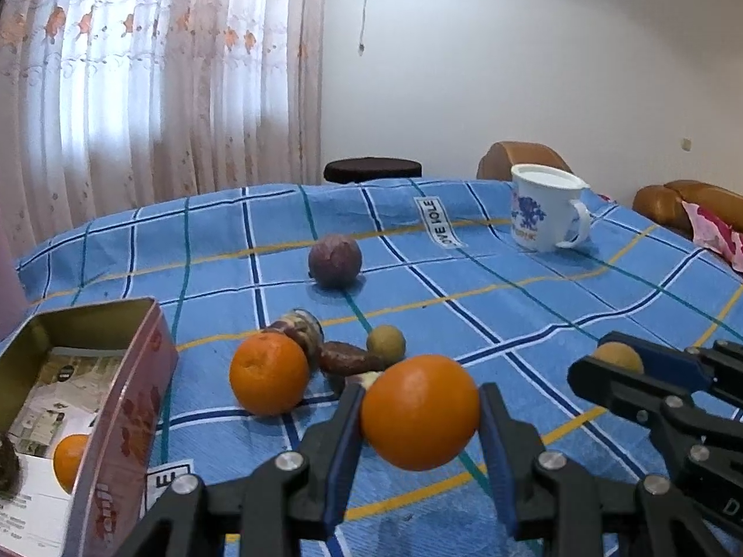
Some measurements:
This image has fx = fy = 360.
> What's the grasp width for the purple round fruit seen at (x=335, y=258)? Roughly is fine.
5 centimeters wide.
> Tell me: the purple round fruit seen at (x=335, y=258) or the pink tin box seen at (x=131, y=405), which is nearer the camera?
It's the pink tin box.
> What's the length of the vector from the label seen at (x=432, y=213) to the pink tin box seen at (x=131, y=405)? Roughly is fine.
That's roughly 40 centimeters.
